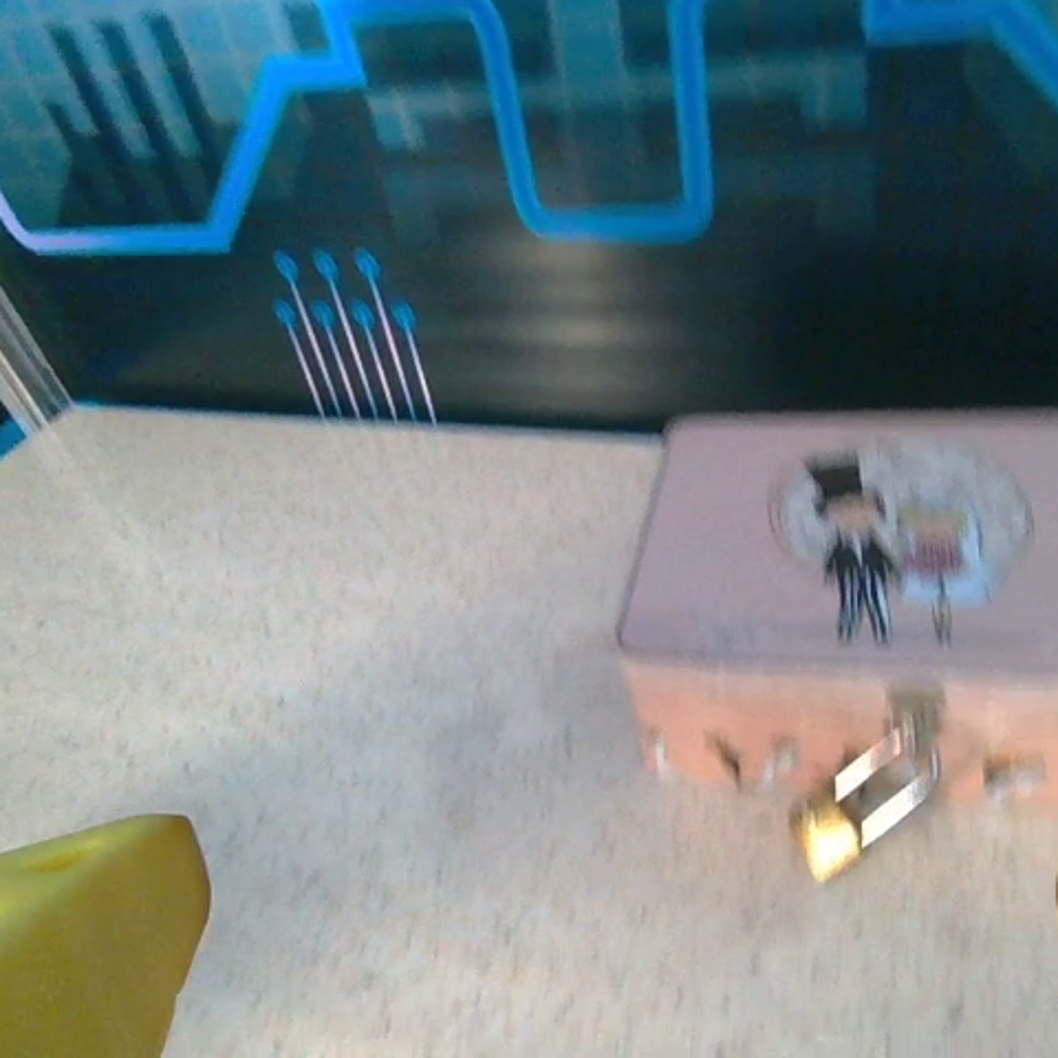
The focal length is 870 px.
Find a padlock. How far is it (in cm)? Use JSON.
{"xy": [827, 832], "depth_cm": 35.5}
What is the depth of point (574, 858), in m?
0.39
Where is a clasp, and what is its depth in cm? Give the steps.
Location: (913, 739)
Edges: (808, 867), (938, 712)
Size in pixels = √((938 - 808)² + (867 - 712)²) = 202 px
True size ≈ 8.6 cm
Depth = focal length · true size / size in pixels = 870 · 8.6 / 202 = 37.0 cm
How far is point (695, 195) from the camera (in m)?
0.53
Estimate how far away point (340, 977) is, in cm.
35.8
